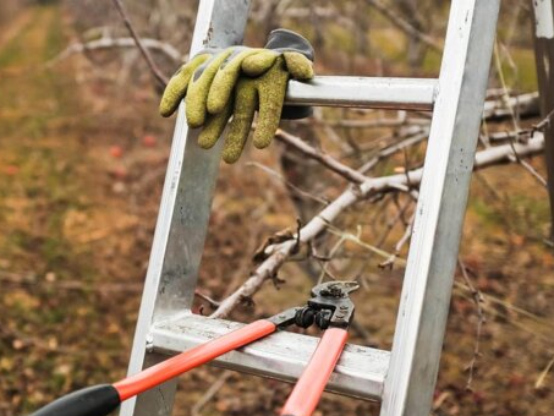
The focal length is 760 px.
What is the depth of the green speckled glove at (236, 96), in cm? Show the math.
Opposite edges: (161, 116), (312, 46)
Physical span ≈ 32.0 cm
Apparent span = √((312 - 161)² + (116 - 46)²) = 166 px
Distance from the camera = focal length · physical span / apparent span = 760 · 32.0 / 166 = 146.5 cm
